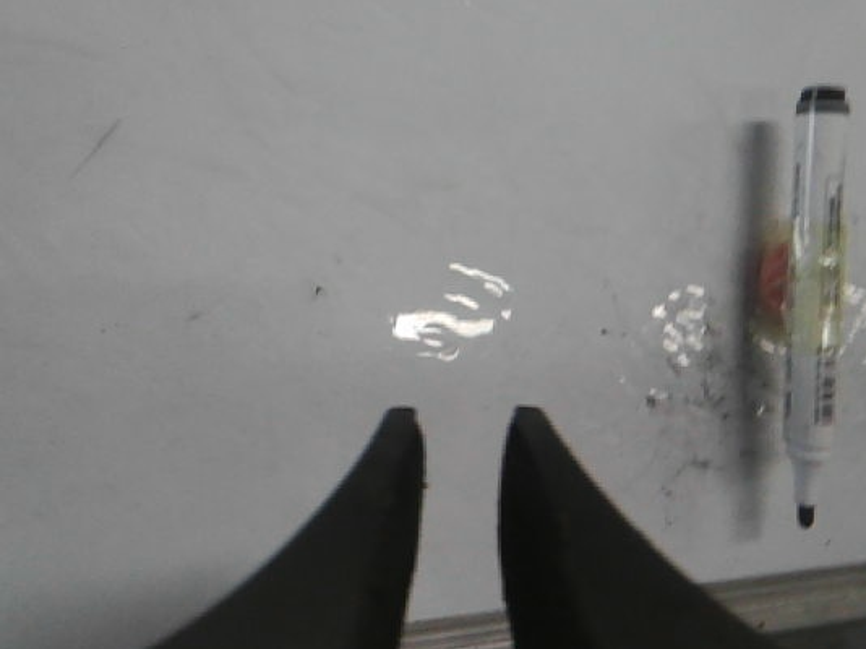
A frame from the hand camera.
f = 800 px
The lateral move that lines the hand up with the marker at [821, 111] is 10.9 cm right.
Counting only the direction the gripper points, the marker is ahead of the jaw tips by 14.3 cm.
